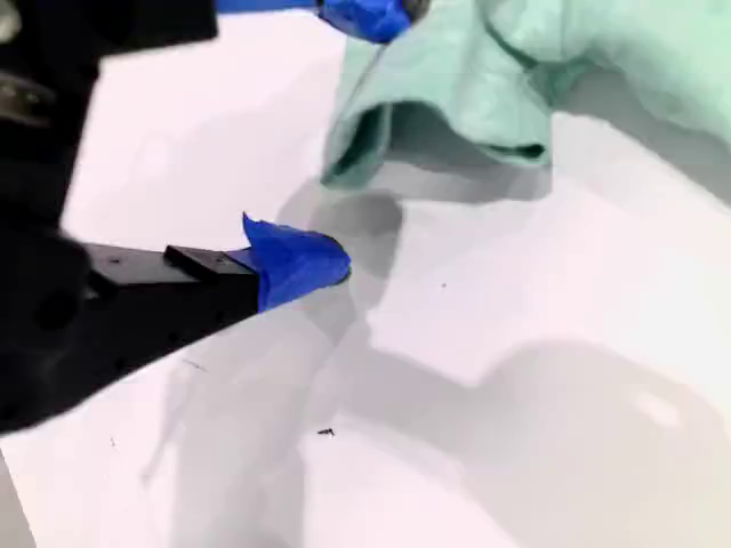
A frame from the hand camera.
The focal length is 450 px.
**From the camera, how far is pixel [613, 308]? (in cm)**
13.4 cm.

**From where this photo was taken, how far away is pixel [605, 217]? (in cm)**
14.1 cm.

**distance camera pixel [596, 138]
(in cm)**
14.8 cm.

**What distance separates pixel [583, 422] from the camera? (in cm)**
13.1 cm.

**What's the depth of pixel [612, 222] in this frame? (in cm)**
14.0 cm.

